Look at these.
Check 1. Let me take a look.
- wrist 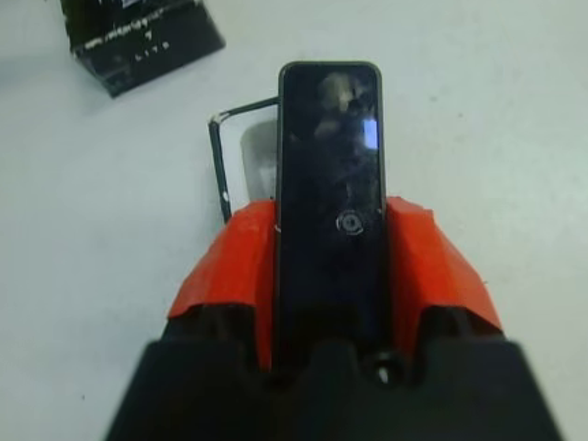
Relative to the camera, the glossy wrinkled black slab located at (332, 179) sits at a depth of 112 mm.
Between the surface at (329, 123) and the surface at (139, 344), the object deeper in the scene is the surface at (139, 344).
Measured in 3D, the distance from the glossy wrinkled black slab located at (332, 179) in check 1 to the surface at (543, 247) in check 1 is 70 mm.
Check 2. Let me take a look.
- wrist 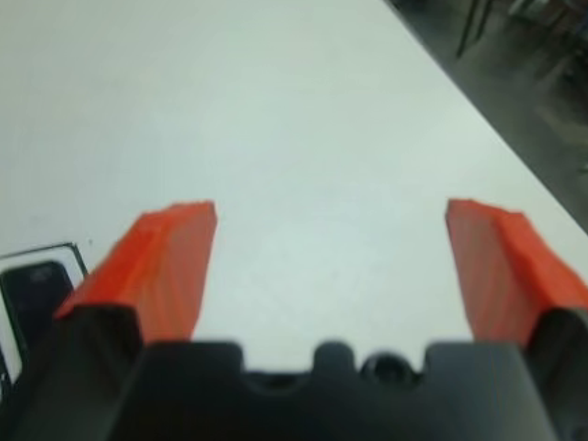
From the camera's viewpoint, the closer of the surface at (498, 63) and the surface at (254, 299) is the surface at (254, 299).
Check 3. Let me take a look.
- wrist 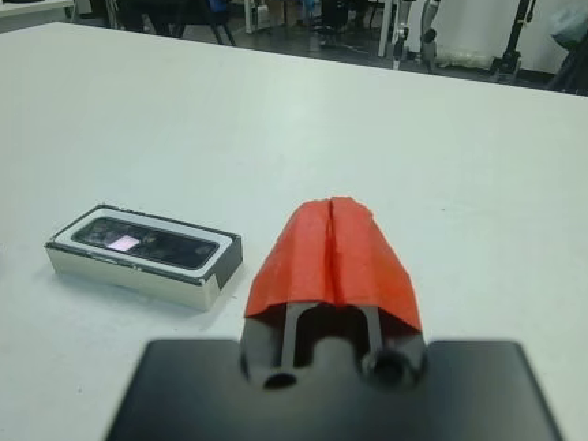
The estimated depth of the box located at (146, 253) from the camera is 248 mm.
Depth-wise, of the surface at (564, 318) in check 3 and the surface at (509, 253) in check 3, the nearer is the surface at (564, 318) in check 3.
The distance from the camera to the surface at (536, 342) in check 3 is 214 mm.
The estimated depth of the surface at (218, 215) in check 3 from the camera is 320 mm.
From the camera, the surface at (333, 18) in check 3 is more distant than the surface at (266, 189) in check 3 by 3407 mm.
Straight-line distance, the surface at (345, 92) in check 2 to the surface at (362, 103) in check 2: 23 mm.
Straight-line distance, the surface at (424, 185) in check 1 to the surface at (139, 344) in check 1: 112 mm.
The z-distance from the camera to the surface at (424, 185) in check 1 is 138 mm.
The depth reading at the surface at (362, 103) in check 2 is 484 mm.
